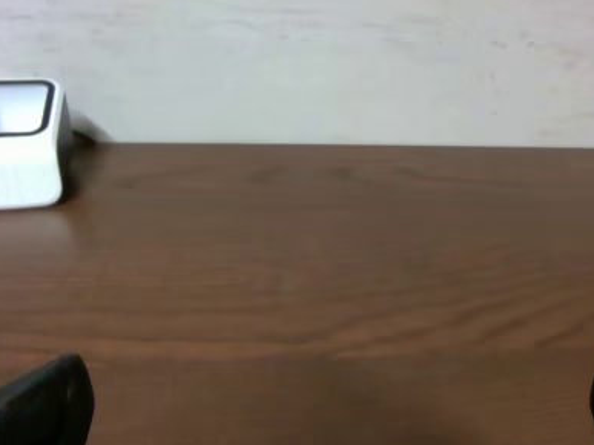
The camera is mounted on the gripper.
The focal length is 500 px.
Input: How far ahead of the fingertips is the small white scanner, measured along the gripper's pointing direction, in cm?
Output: approximately 33.8 centimetres
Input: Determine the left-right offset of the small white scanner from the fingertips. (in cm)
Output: left: 28.1 centimetres
